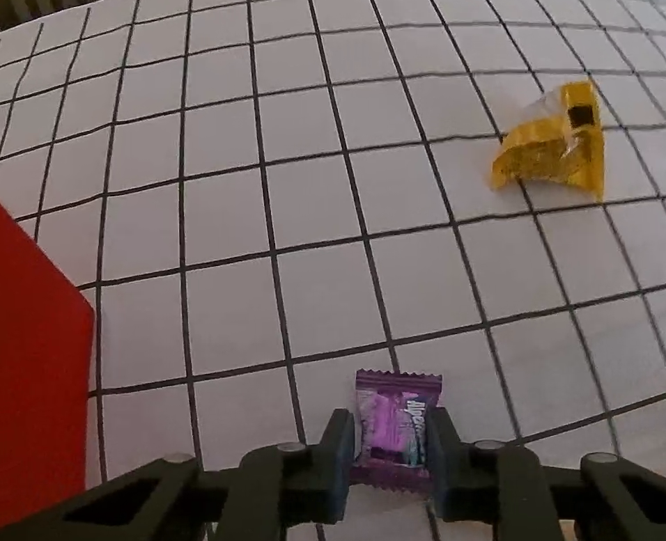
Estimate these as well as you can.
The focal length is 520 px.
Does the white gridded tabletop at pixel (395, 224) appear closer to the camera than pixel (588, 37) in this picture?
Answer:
Yep
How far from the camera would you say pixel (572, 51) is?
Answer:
Approximately 11 inches
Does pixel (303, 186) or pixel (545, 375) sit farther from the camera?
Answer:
Pixel (303, 186)
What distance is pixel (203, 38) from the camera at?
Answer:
Approximately 11 inches
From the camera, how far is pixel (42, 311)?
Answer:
Approximately 6 inches
